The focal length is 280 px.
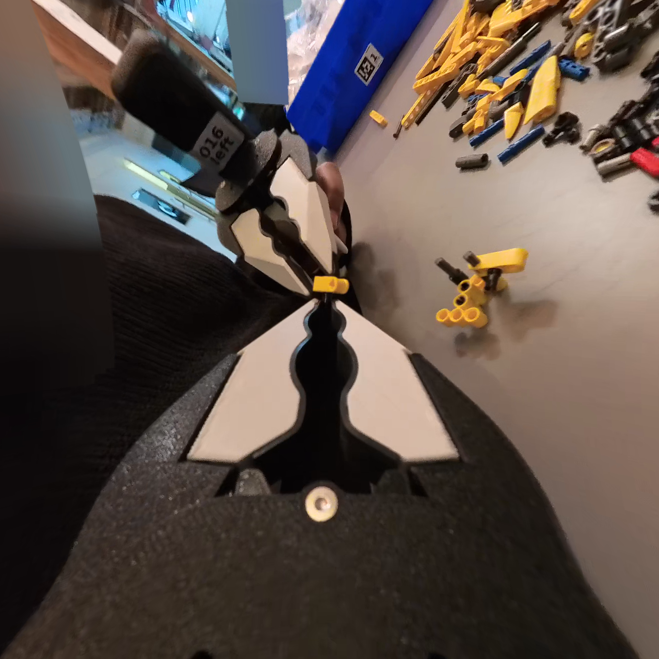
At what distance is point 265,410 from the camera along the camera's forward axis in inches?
2.98

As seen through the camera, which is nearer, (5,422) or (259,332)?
(5,422)

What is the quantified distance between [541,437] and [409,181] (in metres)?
0.237

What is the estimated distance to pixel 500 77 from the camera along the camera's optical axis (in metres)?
0.202

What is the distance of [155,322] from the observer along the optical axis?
0.202 m

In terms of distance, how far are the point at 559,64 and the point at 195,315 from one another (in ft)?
0.951

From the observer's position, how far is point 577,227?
0.125 meters

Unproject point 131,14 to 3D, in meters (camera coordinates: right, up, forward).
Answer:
(-2.787, 4.447, 3.901)

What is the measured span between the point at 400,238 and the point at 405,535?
0.223 metres

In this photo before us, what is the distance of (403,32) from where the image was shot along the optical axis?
419mm

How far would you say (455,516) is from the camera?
51mm

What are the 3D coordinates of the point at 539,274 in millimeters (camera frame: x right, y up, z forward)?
(99, 26, 130)

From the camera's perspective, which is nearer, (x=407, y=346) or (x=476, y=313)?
(x=476, y=313)

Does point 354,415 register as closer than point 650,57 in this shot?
Yes

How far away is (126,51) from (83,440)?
0.715ft

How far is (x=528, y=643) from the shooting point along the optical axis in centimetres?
3.8

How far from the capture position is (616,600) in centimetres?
7.8

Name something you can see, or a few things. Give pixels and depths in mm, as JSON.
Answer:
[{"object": "blue bin", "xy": [342, 78], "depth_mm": 439}, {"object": "yellow connector", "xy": [330, 284], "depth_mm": 144}]
